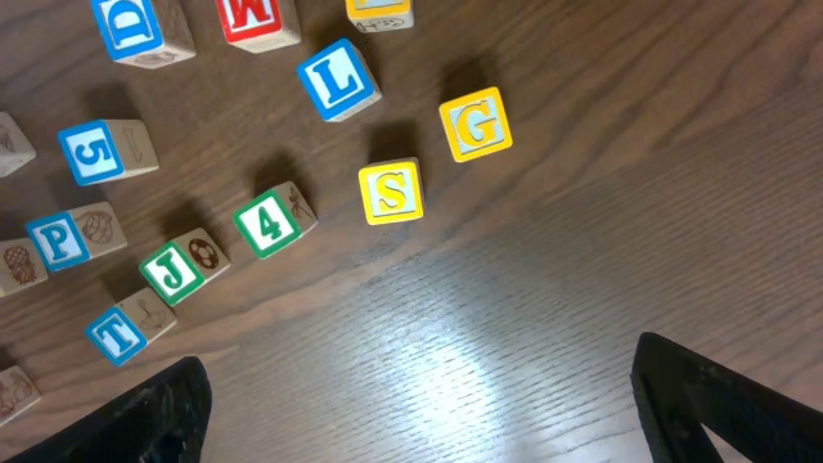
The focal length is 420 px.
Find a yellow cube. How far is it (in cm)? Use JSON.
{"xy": [472, 115], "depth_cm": 20.3}
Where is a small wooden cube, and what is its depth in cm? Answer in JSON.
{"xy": [275, 220], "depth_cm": 22.4}
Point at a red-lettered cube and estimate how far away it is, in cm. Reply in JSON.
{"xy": [261, 25], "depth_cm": 20.0}
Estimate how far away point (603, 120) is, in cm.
22.8
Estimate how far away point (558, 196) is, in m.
0.24
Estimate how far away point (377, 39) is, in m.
0.23
